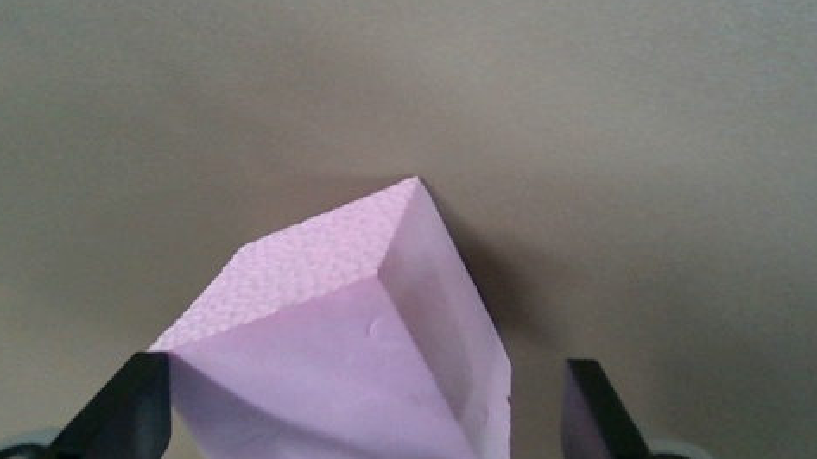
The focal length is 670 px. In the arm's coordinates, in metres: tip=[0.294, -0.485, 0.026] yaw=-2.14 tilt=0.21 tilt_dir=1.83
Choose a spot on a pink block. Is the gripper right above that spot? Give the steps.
Pink block: at (353, 409)
Spot straight below the gripper: (367, 391)
Error right in the image ~ 0.002 m
Error up in the image ~ 0.012 m, ignoring height (the point only appears below the landing spot because of the viewpoint)
Image right, in the arm's axes = (cos(yaw), sin(yaw)) = (cos(-2.14), sin(-2.14)) = (-0.539, -0.842)
Image up, in the arm's axes = (-sin(yaw), cos(yaw)) = (0.842, -0.539)
Move = error right * image right + error up * image up = 0.002 * (-0.539, -0.842) + 0.012 * (0.842, -0.539) = (0.009, -0.008) m
Goal = tip + move = (0.294, -0.485) + (0.009, -0.008) = (0.303, -0.493) m
Length of the move = sqrt(0.009**2 + (-0.008)**2) = 0.012 m
Lined up (within 0.02 m)? 0.012 < 0.02, so yes
